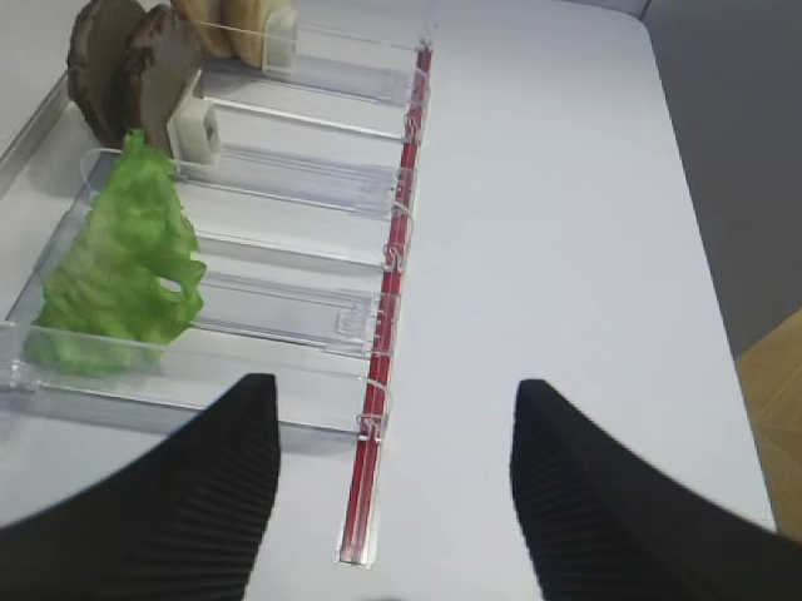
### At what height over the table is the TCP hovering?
About 18 centimeters

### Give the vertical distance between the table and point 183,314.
About 4 centimeters

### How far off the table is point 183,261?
About 7 centimeters

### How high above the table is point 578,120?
About 0 centimeters

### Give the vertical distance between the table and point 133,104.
About 7 centimeters

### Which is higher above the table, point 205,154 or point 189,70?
Point 189,70

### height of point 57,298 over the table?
About 4 centimeters

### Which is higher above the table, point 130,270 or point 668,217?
Point 130,270

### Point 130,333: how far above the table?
About 3 centimeters

